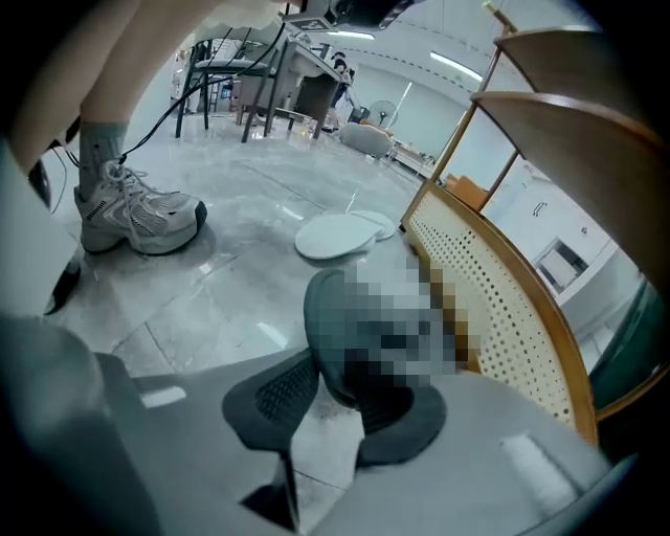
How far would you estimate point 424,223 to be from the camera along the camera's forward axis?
14.64 inches

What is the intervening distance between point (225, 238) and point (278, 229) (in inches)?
3.89

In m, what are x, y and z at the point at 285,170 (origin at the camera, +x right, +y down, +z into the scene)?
(-0.183, -0.367, 0.514)

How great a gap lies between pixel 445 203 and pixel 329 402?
0.43 meters

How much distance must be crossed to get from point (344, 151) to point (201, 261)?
1863 mm

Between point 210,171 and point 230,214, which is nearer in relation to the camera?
point 230,214

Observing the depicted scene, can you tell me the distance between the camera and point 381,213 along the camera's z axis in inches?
21.45

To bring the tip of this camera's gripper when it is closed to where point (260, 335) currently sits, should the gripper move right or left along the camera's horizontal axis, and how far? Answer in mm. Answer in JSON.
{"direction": "left", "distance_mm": 80}

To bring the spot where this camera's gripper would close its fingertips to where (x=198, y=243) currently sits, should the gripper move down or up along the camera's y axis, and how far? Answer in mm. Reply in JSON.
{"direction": "up", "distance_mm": 95}

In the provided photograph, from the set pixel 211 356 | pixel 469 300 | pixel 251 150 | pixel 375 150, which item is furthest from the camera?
pixel 375 150

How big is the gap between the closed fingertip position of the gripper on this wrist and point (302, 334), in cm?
9.0

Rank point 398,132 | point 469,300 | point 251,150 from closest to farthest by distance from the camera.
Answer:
point 469,300 < point 251,150 < point 398,132

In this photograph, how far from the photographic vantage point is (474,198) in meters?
2.04

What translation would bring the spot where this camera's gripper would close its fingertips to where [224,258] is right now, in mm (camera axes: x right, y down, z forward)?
(-160, -70, 104)

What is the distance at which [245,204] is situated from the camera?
0.31 meters

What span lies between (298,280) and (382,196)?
66.5 cm

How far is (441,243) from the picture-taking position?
12.19 inches

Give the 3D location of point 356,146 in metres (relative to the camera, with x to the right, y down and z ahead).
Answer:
(0.338, -1.940, 2.107)

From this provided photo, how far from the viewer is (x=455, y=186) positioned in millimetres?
2194

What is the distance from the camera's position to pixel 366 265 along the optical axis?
1.035ft

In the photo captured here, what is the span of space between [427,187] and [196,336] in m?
0.56

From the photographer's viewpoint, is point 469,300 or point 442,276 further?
point 442,276

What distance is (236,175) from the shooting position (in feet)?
1.24

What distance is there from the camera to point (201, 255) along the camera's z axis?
19.7 centimetres

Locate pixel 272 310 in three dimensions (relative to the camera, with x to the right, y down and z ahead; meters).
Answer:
(-0.079, 0.052, 0.191)

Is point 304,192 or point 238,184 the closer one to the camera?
point 238,184

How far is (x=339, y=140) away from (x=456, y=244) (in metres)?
3.04
